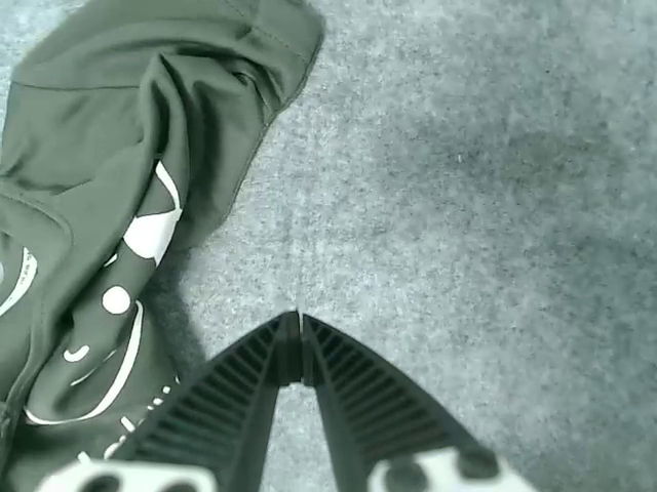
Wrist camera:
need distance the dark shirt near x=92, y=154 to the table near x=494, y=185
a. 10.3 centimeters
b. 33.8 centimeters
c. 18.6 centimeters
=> c
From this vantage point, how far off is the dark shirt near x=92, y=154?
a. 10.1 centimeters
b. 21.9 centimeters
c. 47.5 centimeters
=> b
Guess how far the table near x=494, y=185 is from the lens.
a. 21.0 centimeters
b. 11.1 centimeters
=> a
